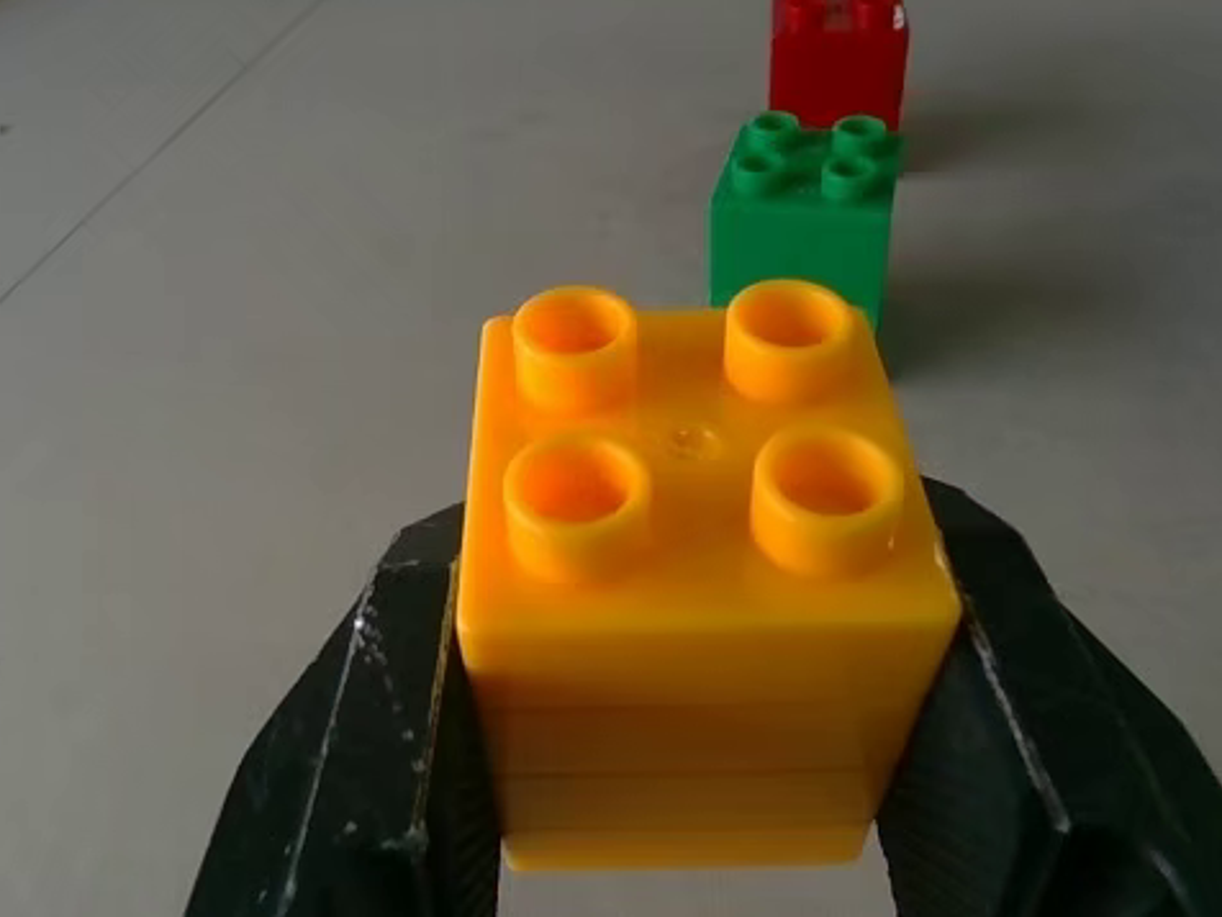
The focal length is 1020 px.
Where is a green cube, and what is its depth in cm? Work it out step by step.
Location: (807, 196)
Endpoints: (711, 200), (890, 223)
Size in pixels = √((890 − 711)² + (223 − 200)²) = 180 px
Physical size ≈ 3.2 cm
Distance = focal length × physical size / size in pixels = 1020 × 3.2 / 180 = 18.1 cm
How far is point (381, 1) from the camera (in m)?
0.386
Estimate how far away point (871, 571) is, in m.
0.068
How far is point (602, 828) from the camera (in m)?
0.083
